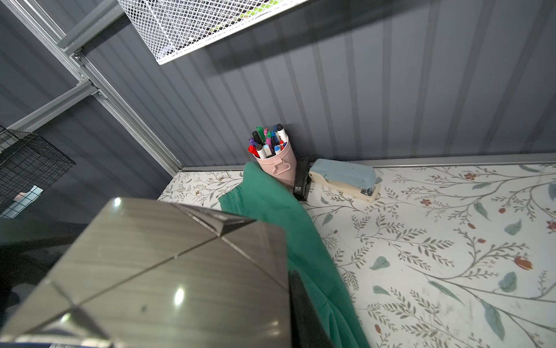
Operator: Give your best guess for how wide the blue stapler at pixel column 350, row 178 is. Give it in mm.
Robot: 64 mm.
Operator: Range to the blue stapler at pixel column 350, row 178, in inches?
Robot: 15.6 in.
